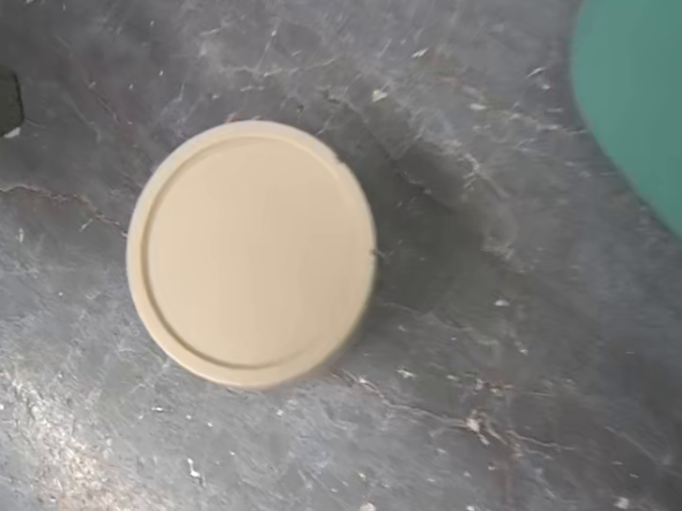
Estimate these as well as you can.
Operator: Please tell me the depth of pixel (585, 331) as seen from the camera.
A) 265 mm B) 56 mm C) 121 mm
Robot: A)
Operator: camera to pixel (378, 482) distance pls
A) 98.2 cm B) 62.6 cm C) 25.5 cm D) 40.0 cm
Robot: C)
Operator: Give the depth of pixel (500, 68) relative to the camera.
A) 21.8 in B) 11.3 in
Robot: B)
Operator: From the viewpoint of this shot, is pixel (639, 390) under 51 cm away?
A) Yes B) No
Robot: A)
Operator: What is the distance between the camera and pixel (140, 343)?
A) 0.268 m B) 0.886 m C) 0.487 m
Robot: A)
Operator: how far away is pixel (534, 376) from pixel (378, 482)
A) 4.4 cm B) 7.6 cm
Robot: B)
